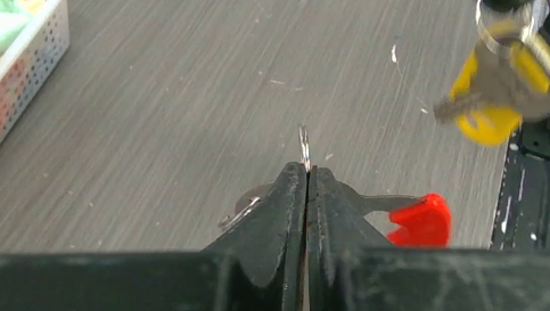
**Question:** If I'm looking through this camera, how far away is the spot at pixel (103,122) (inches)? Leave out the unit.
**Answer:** 21.7

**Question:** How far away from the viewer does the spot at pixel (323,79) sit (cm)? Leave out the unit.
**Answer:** 57.3

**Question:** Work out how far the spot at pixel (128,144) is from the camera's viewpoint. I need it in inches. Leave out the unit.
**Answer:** 21.1

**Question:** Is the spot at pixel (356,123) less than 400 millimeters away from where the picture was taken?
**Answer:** No

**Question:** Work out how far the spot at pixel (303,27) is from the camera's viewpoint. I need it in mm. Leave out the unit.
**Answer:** 616

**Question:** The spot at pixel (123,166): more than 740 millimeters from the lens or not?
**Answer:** No

